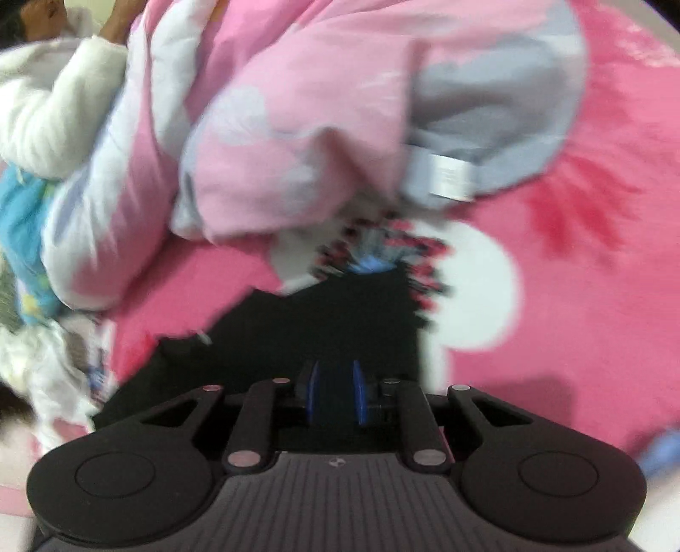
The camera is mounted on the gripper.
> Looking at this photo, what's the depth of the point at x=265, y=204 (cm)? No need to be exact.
Approximately 23 cm.
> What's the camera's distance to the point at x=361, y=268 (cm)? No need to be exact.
It's 29 cm away.
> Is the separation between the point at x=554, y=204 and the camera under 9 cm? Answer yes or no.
No
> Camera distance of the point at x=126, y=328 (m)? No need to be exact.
Around 0.47 m.
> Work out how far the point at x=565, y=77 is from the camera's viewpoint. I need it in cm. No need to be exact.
20 cm or so.
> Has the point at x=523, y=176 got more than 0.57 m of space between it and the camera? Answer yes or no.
No
